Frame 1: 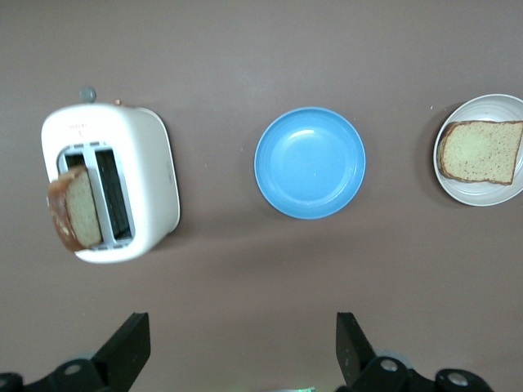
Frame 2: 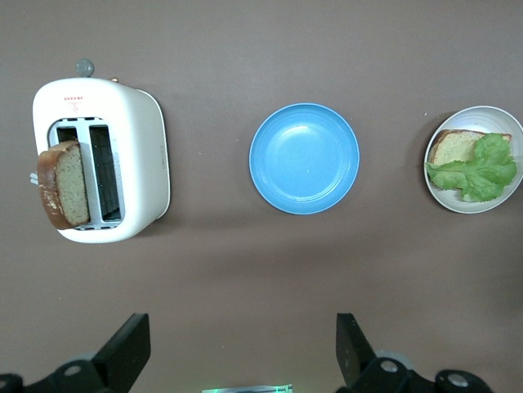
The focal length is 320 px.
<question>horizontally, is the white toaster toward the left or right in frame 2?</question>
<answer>left</answer>
